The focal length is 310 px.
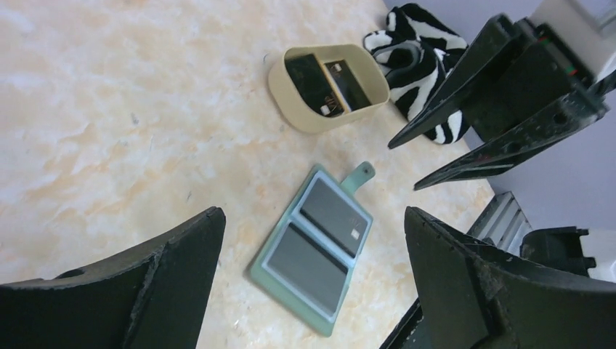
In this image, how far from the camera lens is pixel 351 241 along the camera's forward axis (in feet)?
1.165

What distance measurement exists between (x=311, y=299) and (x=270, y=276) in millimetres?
47

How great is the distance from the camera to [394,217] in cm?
43.3

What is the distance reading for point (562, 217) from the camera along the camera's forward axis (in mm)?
664

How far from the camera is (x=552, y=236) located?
40.4 centimetres

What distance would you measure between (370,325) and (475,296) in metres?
0.290

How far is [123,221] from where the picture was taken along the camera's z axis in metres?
0.239

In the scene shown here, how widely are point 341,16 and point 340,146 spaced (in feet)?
0.915

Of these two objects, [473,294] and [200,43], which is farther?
[200,43]

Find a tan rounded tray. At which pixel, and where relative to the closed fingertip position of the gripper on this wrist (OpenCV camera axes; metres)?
(280,81), offset (-0.037, -0.124, 0.206)

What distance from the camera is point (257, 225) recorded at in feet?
1.001

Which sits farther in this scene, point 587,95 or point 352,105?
point 352,105

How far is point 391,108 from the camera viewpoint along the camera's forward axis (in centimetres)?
53.8

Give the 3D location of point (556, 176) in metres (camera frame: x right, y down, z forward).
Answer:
(0.508, 0.004, 0.648)

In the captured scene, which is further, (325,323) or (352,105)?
(352,105)

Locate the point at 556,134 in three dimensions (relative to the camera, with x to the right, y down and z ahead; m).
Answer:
(0.151, -0.025, 0.193)

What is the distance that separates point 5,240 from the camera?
19.6cm
